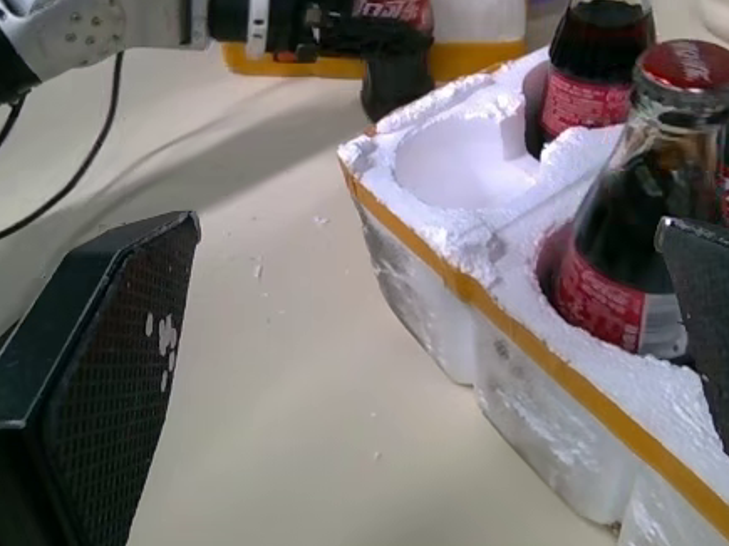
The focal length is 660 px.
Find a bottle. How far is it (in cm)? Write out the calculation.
Location: (614, 290)
Edge pixels: (597, 177), (720, 211)
Span in pixels = sqrt((720 - 597)^2 + (211 - 177)^2) = 128 px
Real span ≈ 3.9 cm
Depth = focal length * real span / span in pixels = 660 * 3.9 / 128 = 20.1 cm
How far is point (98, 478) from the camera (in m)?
0.066
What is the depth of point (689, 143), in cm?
19.3
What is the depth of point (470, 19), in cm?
49.3
